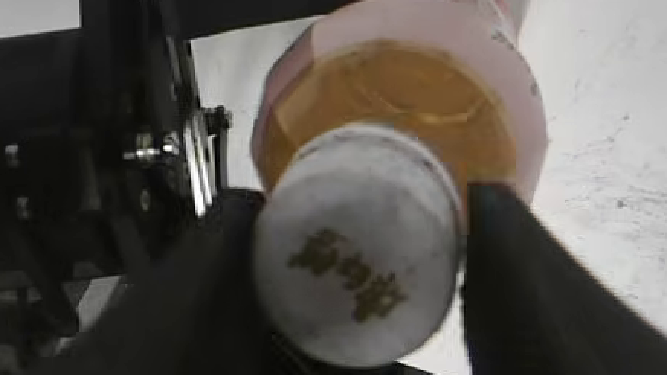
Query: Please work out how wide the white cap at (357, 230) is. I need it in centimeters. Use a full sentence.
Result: The estimated width of the white cap at (357, 230) is 2.9 centimeters.
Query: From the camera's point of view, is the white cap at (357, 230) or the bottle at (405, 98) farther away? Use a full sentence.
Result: From the camera's viewpoint, the farther of the bottle at (405, 98) and the white cap at (357, 230) is the bottle.
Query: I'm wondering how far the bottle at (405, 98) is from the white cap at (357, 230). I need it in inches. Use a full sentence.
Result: Going straight from the white cap at (357, 230) to the bottle at (405, 98) covers 1.7 inches.
